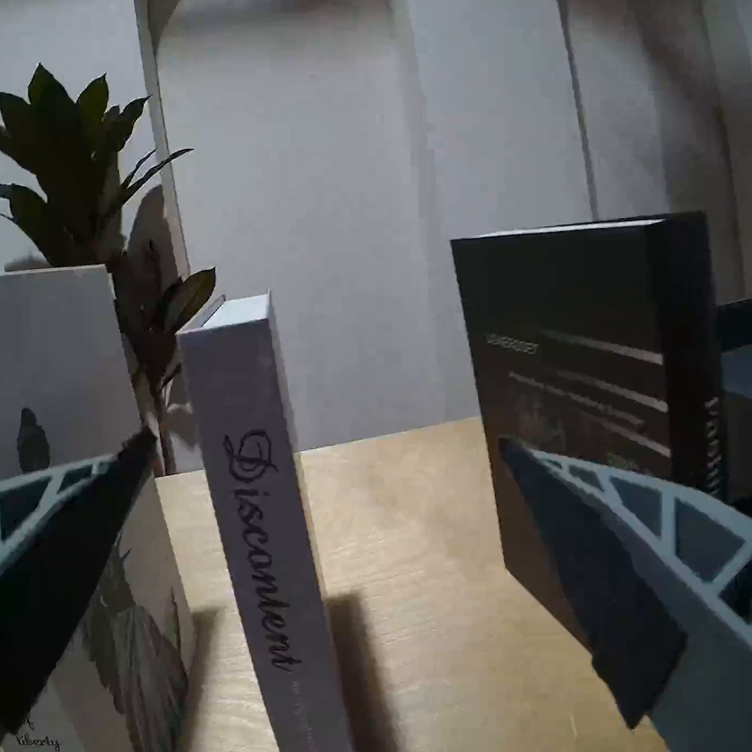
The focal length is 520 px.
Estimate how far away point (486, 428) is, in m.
0.36
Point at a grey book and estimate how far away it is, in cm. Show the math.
Position in the image: (232, 363)
Opposite edges: (232, 579), (316, 562)
Size in pixels = √((316 − 232)² + (579 − 562)²) = 86 px
True size ≈ 3.0 cm
Depth = focal length × true size / size in pixels = 520 × 3.0 / 86 = 18.1 cm
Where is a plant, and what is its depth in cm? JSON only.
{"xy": [64, 140], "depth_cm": 114.7}
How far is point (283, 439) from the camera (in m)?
0.17
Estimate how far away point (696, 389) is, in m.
0.19
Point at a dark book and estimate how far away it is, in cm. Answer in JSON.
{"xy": [587, 318], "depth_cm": 23.1}
